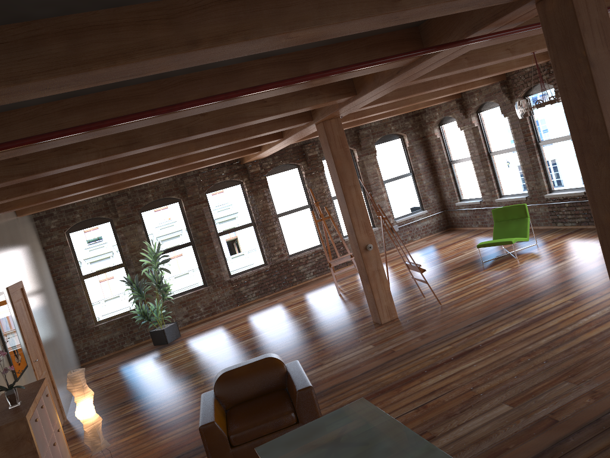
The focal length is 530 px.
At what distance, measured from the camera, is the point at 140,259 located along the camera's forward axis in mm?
11263

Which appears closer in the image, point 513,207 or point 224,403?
point 224,403

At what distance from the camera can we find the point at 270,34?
2.73 metres

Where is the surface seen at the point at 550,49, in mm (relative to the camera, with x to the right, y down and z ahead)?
(1716, -1086, 3694)

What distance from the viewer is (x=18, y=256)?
7.98 meters

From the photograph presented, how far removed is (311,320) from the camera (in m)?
9.08

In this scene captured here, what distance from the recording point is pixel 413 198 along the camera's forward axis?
45.1 feet

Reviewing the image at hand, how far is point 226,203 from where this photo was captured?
12.1 meters

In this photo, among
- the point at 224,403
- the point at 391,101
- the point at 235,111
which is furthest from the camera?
the point at 391,101

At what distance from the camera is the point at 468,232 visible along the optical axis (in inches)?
500

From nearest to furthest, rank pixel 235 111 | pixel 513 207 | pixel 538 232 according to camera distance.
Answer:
pixel 235 111
pixel 513 207
pixel 538 232

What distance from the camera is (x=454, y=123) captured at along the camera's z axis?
12.8 metres

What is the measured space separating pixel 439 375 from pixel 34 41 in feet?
15.8

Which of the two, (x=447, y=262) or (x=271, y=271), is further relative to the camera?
(x=271, y=271)

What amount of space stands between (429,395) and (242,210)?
25.5 feet

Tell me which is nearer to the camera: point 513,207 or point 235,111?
point 235,111

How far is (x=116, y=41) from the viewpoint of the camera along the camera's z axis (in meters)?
2.48

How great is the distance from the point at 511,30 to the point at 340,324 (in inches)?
210

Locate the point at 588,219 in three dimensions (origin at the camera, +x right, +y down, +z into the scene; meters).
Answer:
(5.24, 0.28, 9.73)

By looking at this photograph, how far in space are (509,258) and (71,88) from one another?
8331 mm

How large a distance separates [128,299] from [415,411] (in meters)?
7.19

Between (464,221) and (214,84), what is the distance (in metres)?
10.3

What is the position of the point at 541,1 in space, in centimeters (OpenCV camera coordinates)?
(164, -140, 365)
